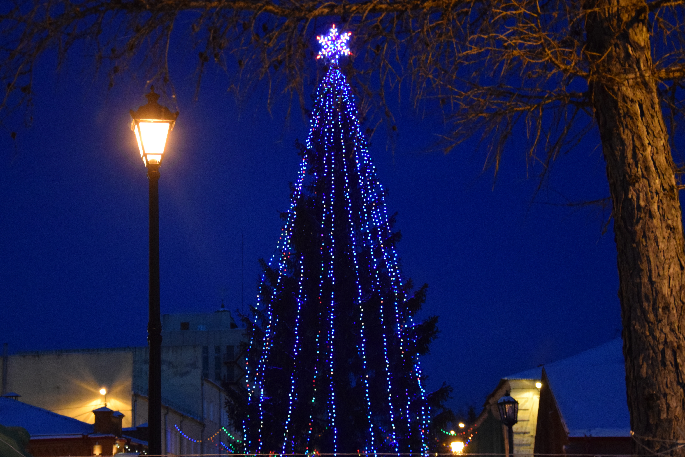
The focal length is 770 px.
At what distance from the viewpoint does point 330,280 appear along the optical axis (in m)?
17.7

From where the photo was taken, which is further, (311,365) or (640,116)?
(311,365)

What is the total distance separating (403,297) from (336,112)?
15.2 feet

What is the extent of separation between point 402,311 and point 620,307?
13526mm

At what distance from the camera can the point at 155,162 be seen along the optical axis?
7.05 meters

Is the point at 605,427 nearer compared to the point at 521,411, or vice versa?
the point at 605,427

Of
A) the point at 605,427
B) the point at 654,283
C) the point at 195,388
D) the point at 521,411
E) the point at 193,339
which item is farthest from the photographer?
the point at 193,339

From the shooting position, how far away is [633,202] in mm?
4493

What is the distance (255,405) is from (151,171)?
39.9 feet

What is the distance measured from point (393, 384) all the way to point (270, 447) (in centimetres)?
324

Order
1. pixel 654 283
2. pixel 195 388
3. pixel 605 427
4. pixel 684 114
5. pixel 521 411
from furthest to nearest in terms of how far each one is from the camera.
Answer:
1. pixel 195 388
2. pixel 521 411
3. pixel 605 427
4. pixel 684 114
5. pixel 654 283

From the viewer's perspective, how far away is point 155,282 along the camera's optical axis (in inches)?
267

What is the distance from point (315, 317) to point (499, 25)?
1292cm

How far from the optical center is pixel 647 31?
481cm

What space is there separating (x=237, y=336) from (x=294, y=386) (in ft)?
187

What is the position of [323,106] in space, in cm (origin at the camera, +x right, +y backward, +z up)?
(-44, -1792, 285)

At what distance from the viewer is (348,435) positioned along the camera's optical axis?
17062 mm

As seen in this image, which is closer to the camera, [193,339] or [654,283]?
[654,283]

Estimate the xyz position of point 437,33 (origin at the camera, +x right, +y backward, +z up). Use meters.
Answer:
(0.65, -5.29, 1.34)

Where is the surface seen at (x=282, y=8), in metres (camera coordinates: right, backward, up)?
(-0.41, -5.22, 1.49)

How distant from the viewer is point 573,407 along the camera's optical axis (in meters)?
18.3

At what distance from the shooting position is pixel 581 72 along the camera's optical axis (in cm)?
462

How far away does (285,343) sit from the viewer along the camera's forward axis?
707 inches
